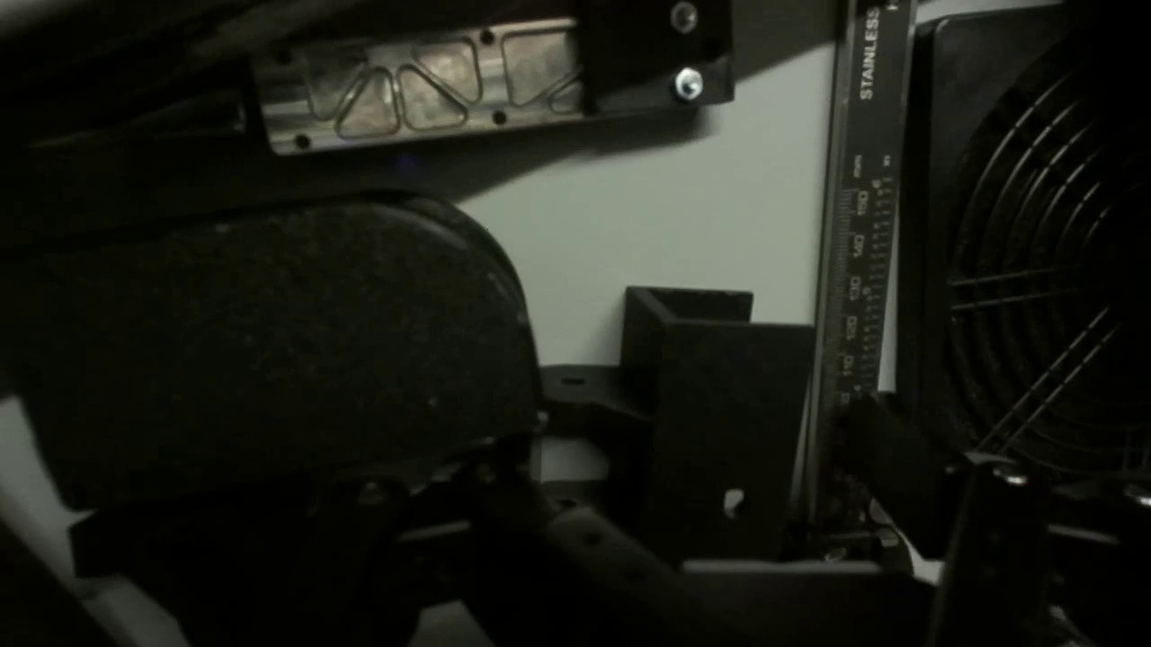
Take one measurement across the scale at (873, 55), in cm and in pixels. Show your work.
Physical size ≈ 1.7 cm
Opposite edges: (821, 257), (890, 264)
Size in pixels = sqrt((890 - 821)^2 + (264 - 257)^2) = 69 px
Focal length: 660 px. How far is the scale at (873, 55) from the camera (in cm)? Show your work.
Distance from the camera = focal length * physical size / size in pixels = 660 * 1.7 / 69 = 16.3 cm
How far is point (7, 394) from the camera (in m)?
0.15
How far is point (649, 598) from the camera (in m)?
0.08
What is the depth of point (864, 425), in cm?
15.8
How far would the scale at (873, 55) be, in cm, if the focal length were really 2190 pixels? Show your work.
Distance from the camera = focal length * physical size / size in pixels = 2190 * 1.7 / 69 = 54.0 cm
